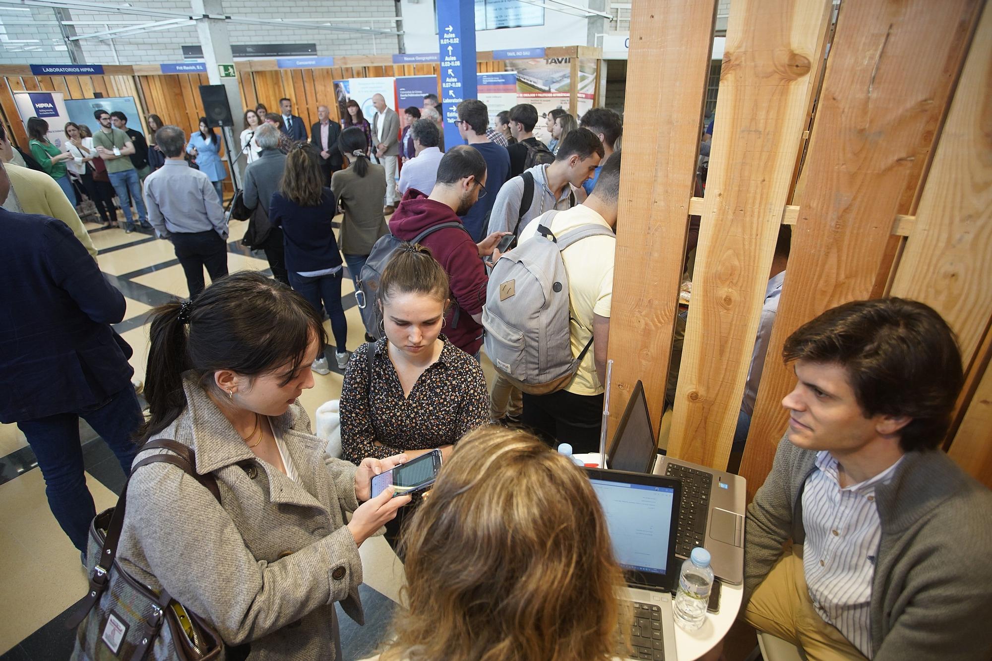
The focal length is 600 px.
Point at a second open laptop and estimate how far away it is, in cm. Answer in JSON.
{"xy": [697, 492], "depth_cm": 139.1}
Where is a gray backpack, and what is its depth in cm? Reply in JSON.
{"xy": [533, 311], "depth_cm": 164.6}
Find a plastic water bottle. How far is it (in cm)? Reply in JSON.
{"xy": [693, 589], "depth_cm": 115.6}
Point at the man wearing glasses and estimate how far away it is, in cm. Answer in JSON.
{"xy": [452, 240], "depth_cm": 201.0}
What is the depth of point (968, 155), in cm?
107.5
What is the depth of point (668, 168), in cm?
129.3
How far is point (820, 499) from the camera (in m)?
1.243
